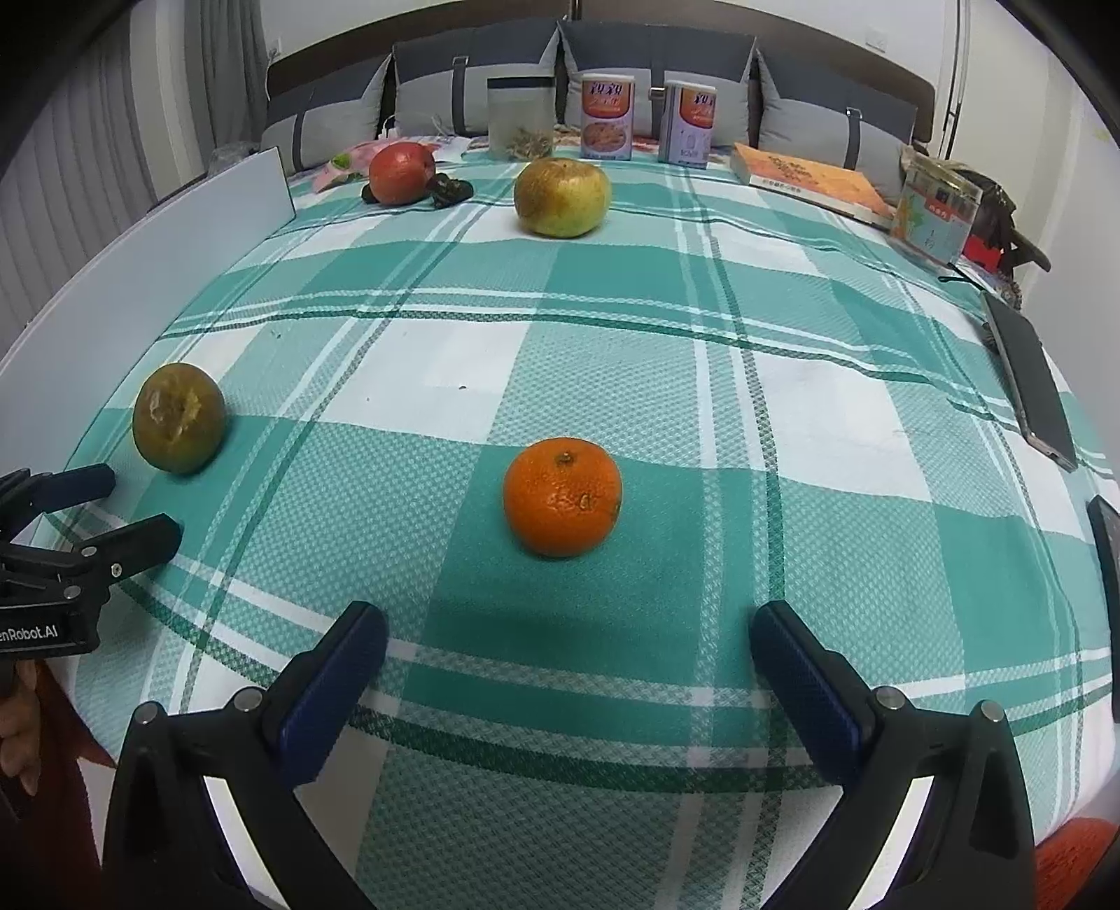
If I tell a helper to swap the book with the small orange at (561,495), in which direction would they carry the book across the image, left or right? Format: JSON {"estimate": "left"}
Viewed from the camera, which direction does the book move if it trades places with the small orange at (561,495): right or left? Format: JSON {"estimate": "left"}
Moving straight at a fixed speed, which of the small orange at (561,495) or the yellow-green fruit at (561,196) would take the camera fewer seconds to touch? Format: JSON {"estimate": "the small orange"}
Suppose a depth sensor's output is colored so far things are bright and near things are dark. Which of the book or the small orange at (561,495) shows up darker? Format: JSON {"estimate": "the small orange"}
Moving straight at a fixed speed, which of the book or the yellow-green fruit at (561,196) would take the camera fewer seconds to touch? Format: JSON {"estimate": "the yellow-green fruit"}
